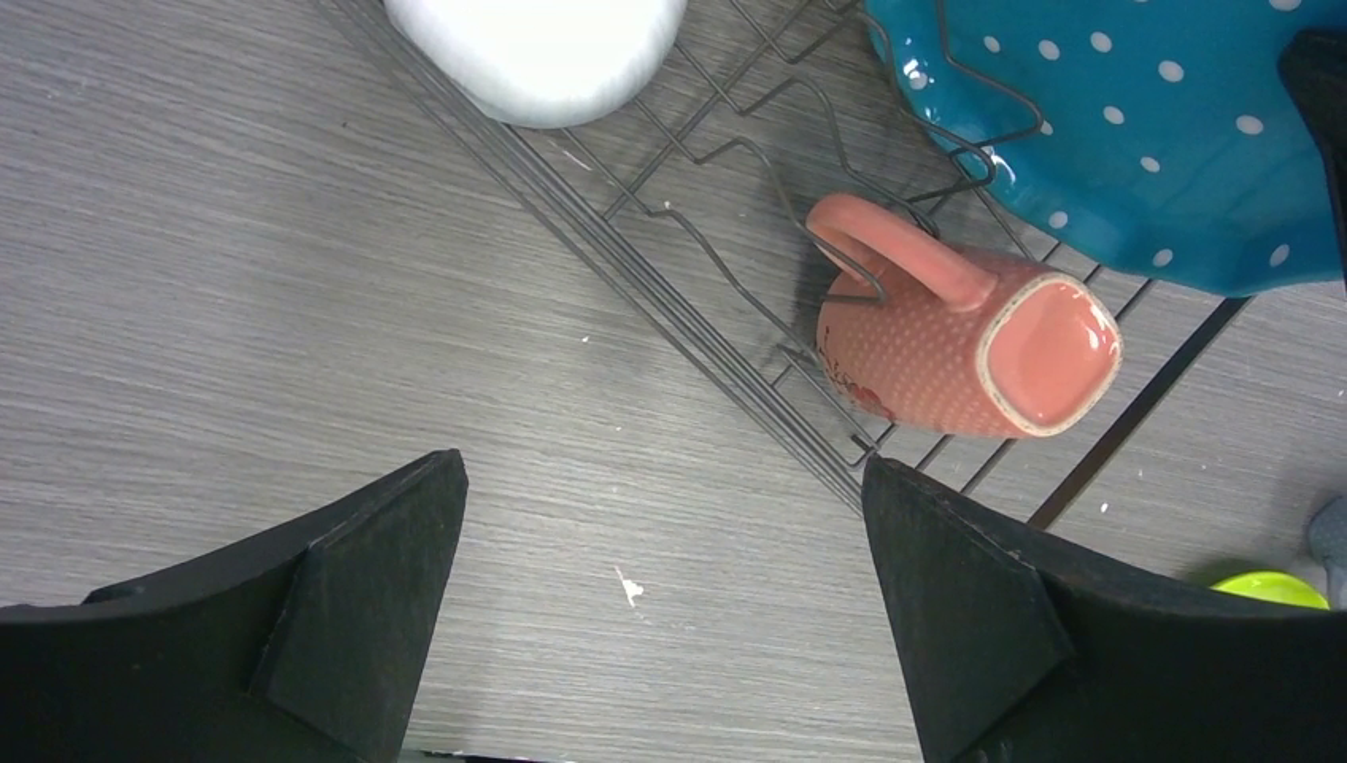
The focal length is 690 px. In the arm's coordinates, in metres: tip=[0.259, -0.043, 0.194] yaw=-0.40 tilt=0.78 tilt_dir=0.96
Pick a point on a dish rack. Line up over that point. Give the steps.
Dish rack: at (774, 382)
Going straight down, the gripper lands at: (585, 381)
Offset right in the picture ≈ 0.094 m
Offset up in the picture ≈ -0.002 m
Picture right, in the arm's axes = (cos(yaw), sin(yaw)) = (cos(-0.40), sin(-0.40)) = (0.921, -0.389)
Picture up, in the arm's axes = (-sin(yaw), cos(yaw)) = (0.389, 0.921)
Move = offset right × picture right + offset up × picture up = 0.094 × (0.921, -0.389) + (-0.002) × (0.389, 0.921) = (0.086, -0.038) m
New position = tip + move = (0.259, -0.043) + (0.086, -0.038) = (0.345, -0.081) m
Length of the move = √(0.086² + (-0.038)²) = 0.094 m
Lined up already (within 0.02 m)? 0.094 ≥ 0.02, so no
